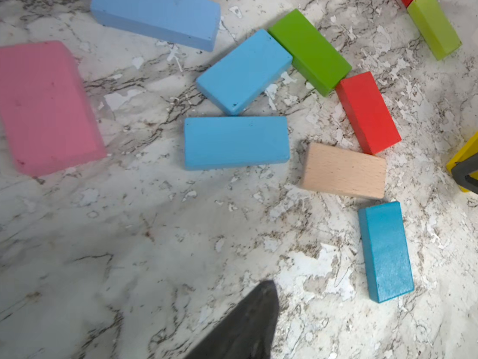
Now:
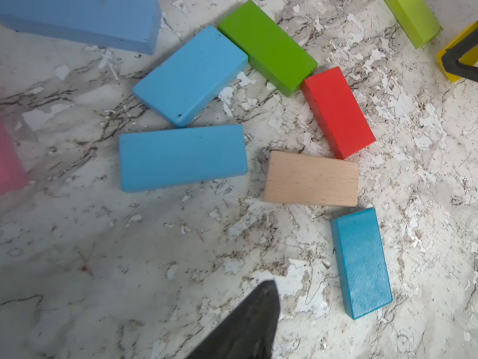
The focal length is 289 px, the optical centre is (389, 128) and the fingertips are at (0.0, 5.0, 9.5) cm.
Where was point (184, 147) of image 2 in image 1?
[237, 133]
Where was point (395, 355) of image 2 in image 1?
[414, 344]
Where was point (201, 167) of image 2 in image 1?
[249, 153]
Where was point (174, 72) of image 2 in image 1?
[230, 68]
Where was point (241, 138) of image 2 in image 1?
[286, 129]
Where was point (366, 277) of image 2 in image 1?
[390, 265]
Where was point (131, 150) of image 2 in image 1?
[193, 132]
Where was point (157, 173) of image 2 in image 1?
[214, 154]
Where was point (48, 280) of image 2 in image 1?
[118, 242]
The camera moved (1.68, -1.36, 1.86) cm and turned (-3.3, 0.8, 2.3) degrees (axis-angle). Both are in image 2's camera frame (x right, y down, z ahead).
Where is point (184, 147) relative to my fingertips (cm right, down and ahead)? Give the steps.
Match in image 1: (237, 133)
Lens distortion: small
Without the rotation = (237, 133) rotated by (3.3, -0.8, -2.3) degrees = (232, 123)
Parallax in x = 232 - 184 = 48 px
Pixels from centre = 232 - 389 = -157 px
Depth = (focal length * move right - pixels from centre * move ahead) / parallax = (289 * 1.68 - (-157) * 1.86) / 48 = (485.52 - (-292.02)) / 48 = 777.54 / 48 = 16.2 cm
Right of the camera = (x - centre x) * depth / focal length = (184 - 389) * 16.2 / 289 = -11.5 cm
Down from the camera = (y - centre y) * depth / focal length = (147 - 128) * 16.2 / 289 = 1.1 cm
From the fingertips = (right, down, depth) - fingertips = (-11.5, 1.1, 16.2) - (0.0, 5.0, 9.5) = (-11.5, -3.9, 6.7) cm
Between the fingers? no
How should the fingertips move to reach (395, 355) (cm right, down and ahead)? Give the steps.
Match in image 1: (414, 344)
Lens distortion: small
Without the rotation = (414, 344) rotated by (3.3, -0.8, -2.3) degrees = (417, 318)
Parallax in y = 318 - 355 = -37 px
Pixels from centre = 318 - 128 = 190 px
Depth = (focal length * move down - pixels from centre * move ahead) / parallax = (289 * (-1.36) - 190 * 1.86) / (-37) = (-393.04 - 353.4) / (-37) = -746.44 / (-37) = 20.2 cm
Right of the camera ≈ 0.4 cm
Down from the camera ≈ 14.9 cm
From the fingertips = (right, down, depth) - fingertips = (0.4, 14.9, 20.2) - (0.0, 5.0, 9.5) = (0.4, 9.9, 10.7) cm
Between the fingers? no
